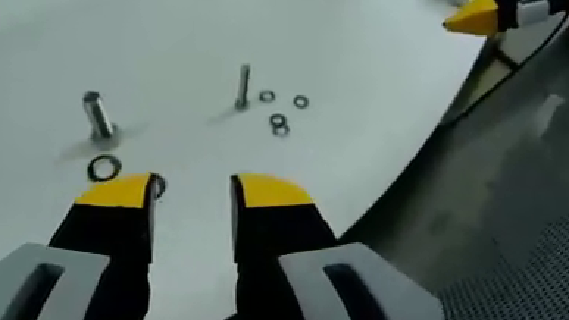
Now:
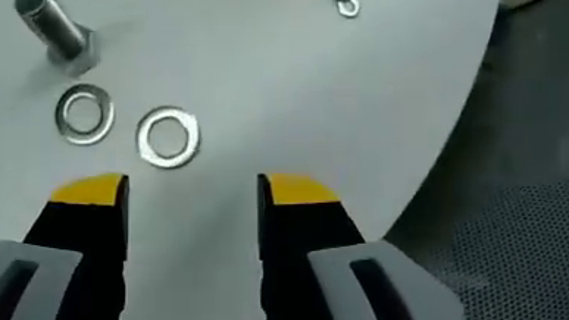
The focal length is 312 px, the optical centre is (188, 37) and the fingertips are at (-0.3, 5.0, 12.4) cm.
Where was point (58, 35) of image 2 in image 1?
[100, 121]
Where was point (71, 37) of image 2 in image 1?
[106, 126]
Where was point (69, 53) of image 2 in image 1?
[104, 134]
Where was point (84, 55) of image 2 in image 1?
[111, 139]
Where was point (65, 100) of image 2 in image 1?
[95, 161]
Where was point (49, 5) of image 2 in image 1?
[98, 104]
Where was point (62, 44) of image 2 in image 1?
[101, 128]
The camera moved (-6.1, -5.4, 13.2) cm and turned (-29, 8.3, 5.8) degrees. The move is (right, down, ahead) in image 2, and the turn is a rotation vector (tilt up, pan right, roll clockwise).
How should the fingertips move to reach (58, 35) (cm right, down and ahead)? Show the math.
Same point in image 1: (100, 121)
Lens distortion: too large to triangulate
Estimated depth ≈ 14.9 cm
Right of the camera ≈ -6.7 cm
Down from the camera ≈ -0.1 cm
Offset = (right, down, depth) − fingertips = (-6.7, -0.1, 14.9) − (-0.3, 5.0, 12.4) = (-6.4, -5.1, 2.5) cm
If I closed now, would that point be between the fingertips? no
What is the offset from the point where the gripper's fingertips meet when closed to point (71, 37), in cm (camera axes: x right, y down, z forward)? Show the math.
Same point in image 1: (106, 126)
Lens distortion: too large to triangulate
Estimated depth ≈ 15.9 cm
Right of the camera ≈ -6.3 cm
Down from the camera ≈ 0.0 cm
Offset = (right, down, depth) − fingertips = (-6.3, 0.0, 15.9) − (-0.3, 5.0, 12.4) = (-6.0, -5.0, 3.5) cm
If I closed now, would that point be between the fingertips? no
